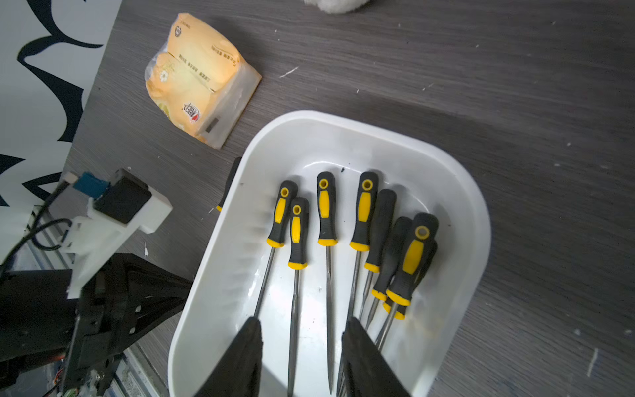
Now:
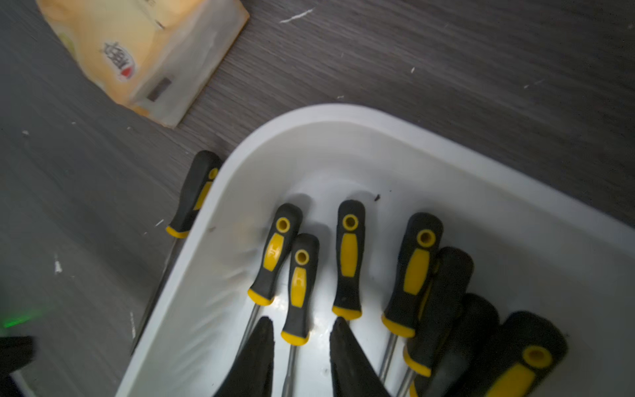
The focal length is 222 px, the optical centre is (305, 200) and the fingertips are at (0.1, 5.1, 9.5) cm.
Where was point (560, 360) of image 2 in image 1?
[435, 232]
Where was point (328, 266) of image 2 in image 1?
[316, 217]
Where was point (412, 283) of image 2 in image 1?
[363, 214]
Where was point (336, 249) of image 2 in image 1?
[317, 202]
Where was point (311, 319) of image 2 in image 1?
[308, 254]
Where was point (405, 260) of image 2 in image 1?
[357, 201]
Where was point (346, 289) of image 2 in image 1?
[325, 227]
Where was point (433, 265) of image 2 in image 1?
[374, 201]
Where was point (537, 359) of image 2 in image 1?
[422, 234]
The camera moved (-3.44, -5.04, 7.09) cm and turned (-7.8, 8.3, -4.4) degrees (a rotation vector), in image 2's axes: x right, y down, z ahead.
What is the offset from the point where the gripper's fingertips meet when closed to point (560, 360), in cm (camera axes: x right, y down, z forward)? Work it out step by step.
Match in image 1: (435, 232)
Lens distortion: small
With the camera's turn undone = (435, 232) rotated by (7.8, -8.3, 4.4) degrees = (392, 208)
Parallax in x = 392 − 560 = -168 px
Pixels from centre = 392 − 305 = 87 px
Depth = (focal length × move right − pixels from centre × move ahead) / parallax = (222 × (-3.44) − 87 × 7.09) / (-168) = (-763.68 − 616.83) / (-168) = -1380.51 / (-168) = 8.2 cm
Right of the camera ≈ 9.5 cm
Down from the camera ≈ 5.5 cm
Offset = (right, down, depth) − fingertips = (9.5, 5.5, 8.2) − (0.1, 5.1, 9.5) = (9.4, 0.4, -1.3) cm
Between the fingers? no
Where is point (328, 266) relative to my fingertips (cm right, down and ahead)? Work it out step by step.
Match in image 1: (316, 217)
Lens distortion: small
With the camera's turn undone = (316, 217) rotated by (7.8, -8.3, 4.4) degrees = (284, 186)
Parallax in y = 186 − 266 = -80 px
Pixels from centre = 186 − 200 = -14 px
Depth = (focal length × move down − pixels from centre × move ahead) / parallax = (222 × (-5.04) − (-14) × 7.09) / (-80) = (-1118.88 − (-99.26)) / (-80) = -1019.62 / (-80) = 12.7 cm
Right of the camera ≈ 1.3 cm
Down from the camera ≈ 3.5 cm
Offset = (right, down, depth) − fingertips = (1.3, 3.5, 12.7) − (0.1, 5.1, 9.5) = (1.2, -1.6, 3.2) cm
Between the fingers? no
